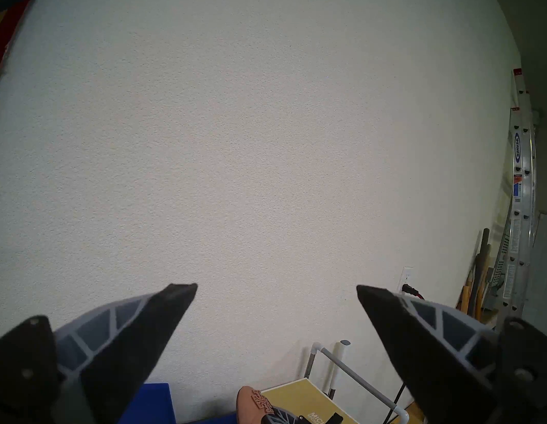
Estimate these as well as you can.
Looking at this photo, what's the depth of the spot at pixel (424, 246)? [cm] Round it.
93 cm
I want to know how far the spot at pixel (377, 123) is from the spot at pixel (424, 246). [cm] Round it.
56 cm
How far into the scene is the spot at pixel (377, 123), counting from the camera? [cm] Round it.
65 cm
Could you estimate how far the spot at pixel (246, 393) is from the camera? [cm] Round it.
36 cm
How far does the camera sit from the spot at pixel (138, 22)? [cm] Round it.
33 cm
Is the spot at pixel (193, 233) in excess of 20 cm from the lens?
yes
